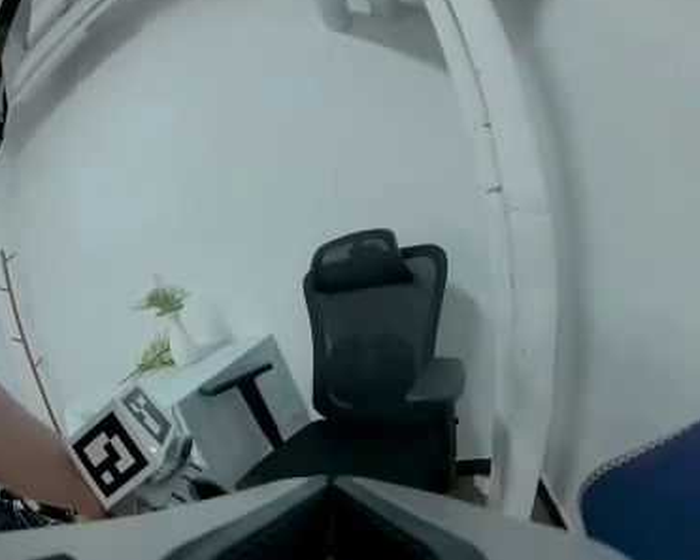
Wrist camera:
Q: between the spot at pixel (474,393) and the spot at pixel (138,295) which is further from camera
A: The spot at pixel (138,295) is more distant.
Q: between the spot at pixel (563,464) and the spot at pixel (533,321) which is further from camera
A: The spot at pixel (563,464) is more distant.
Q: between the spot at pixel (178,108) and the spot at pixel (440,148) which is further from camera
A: The spot at pixel (178,108) is more distant.
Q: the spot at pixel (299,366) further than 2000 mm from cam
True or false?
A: False.
